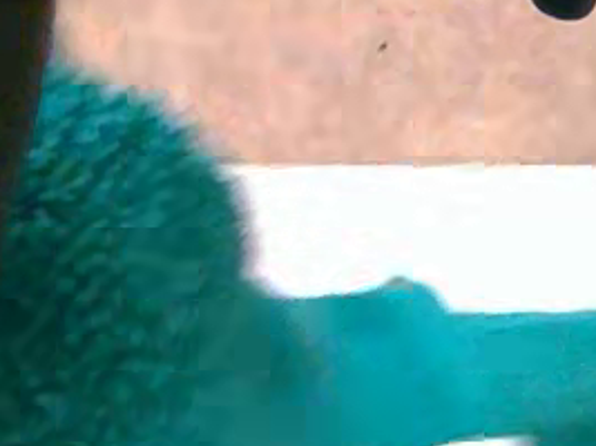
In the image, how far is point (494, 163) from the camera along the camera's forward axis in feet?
2.353

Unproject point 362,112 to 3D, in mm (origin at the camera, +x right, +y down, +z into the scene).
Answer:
(57, -93, 771)

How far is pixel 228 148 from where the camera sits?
0.856 meters

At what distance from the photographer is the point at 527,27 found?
0.677 metres

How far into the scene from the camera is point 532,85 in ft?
2.258

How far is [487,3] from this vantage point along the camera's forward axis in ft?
2.263

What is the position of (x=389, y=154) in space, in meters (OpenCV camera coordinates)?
(0.080, -0.057, 0.765)

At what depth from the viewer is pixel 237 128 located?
0.843 meters

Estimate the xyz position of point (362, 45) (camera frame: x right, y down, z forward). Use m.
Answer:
(0.056, -0.146, 0.754)

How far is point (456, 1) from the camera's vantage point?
70.2cm

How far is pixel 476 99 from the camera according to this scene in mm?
714

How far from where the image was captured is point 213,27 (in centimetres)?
82.6

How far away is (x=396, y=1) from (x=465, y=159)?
13.8cm
